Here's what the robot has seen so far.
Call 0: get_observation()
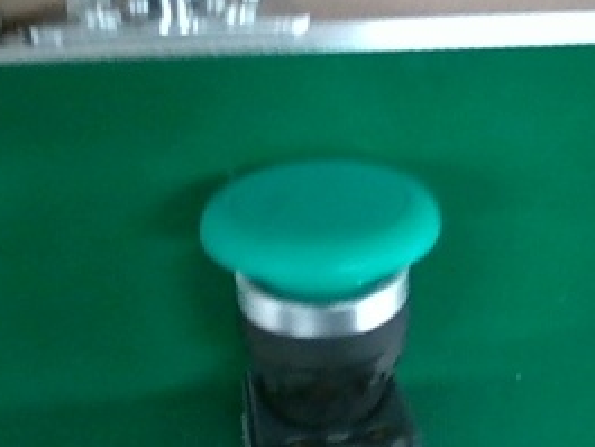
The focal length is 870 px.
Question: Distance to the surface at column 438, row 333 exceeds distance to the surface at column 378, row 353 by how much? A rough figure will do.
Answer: About 2 cm.

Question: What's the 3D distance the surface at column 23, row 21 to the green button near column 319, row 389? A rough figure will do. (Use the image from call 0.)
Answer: About 9 cm.

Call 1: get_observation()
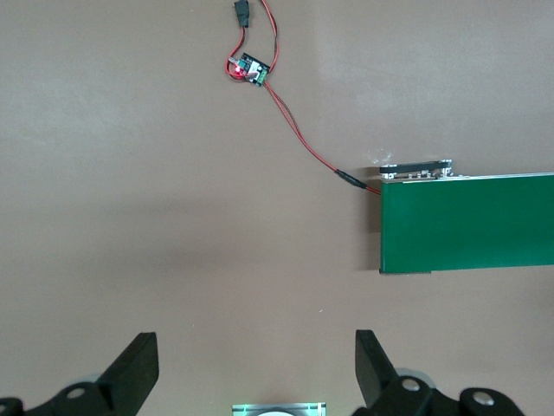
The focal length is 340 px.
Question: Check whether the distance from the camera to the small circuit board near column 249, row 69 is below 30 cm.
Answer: No.

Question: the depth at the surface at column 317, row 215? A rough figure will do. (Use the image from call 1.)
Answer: About 60 cm.

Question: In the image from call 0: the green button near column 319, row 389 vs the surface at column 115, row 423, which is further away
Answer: The surface at column 115, row 423.

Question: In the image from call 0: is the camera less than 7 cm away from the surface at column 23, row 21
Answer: No.

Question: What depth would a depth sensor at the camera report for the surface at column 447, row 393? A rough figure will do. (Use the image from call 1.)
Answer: About 68 cm.

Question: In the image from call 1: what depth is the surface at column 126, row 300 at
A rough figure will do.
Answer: About 64 cm.

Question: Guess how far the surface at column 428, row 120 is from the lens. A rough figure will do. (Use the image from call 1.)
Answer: About 56 cm.

